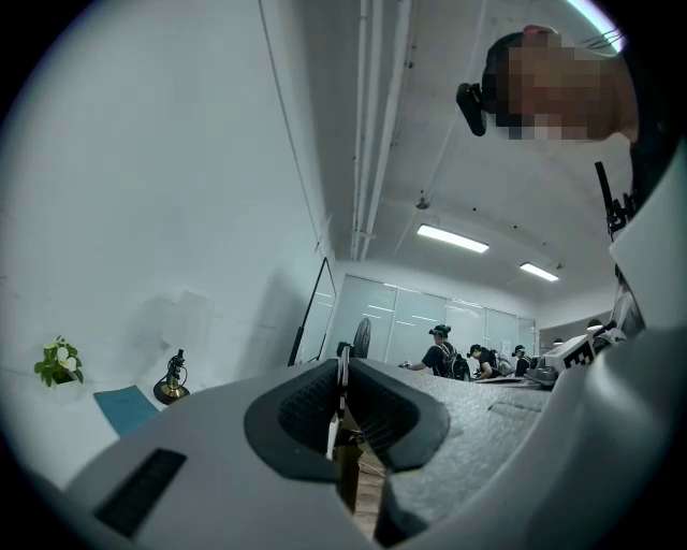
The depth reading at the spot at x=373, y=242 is 3.63 metres.
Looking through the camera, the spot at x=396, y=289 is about 3.24 metres away.
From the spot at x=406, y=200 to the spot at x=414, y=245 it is 1.20 metres.
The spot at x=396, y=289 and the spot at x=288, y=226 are 2.63 metres apart.
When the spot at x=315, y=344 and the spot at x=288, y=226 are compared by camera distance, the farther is the spot at x=315, y=344.
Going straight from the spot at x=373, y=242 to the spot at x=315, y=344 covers 2.66 metres.
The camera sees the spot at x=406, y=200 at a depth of 2.80 metres.
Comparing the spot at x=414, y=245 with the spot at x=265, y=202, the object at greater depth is the spot at x=414, y=245.
